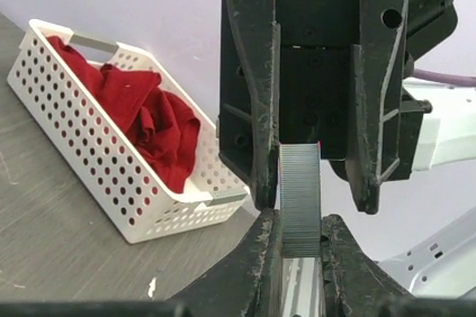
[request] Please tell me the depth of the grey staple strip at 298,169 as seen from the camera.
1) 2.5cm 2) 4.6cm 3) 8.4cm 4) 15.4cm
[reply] 4
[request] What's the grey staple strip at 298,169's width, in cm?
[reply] 1.2cm
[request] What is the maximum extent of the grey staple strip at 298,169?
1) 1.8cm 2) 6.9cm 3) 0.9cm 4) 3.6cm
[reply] 4
